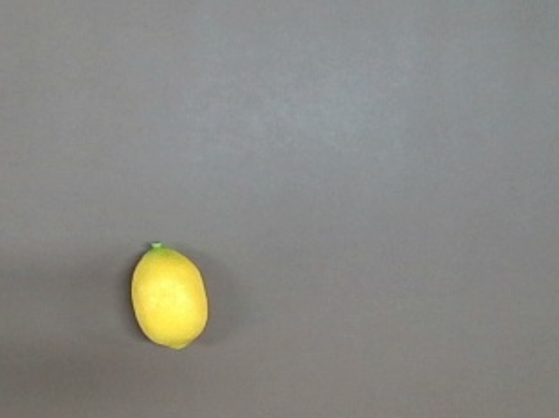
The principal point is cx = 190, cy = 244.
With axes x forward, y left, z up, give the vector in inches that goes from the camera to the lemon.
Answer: [22.8, 0.7, -1.7]
